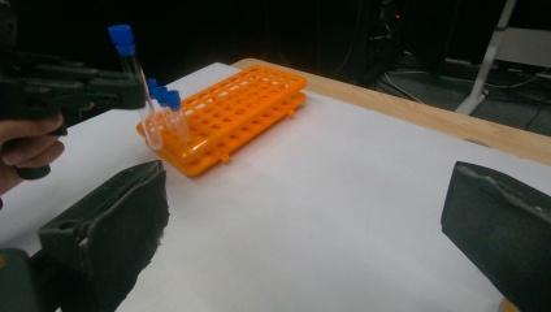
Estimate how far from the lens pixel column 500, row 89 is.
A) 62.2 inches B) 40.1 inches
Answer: A) 62.2 inches
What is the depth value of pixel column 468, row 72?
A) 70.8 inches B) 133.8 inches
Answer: A) 70.8 inches
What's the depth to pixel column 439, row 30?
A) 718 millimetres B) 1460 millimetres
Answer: B) 1460 millimetres
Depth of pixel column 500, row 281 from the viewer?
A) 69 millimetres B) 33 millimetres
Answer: A) 69 millimetres
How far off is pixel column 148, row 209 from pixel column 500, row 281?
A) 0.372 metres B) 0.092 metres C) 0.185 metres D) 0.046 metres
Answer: B) 0.092 metres
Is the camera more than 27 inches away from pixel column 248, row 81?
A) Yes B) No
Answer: B) No
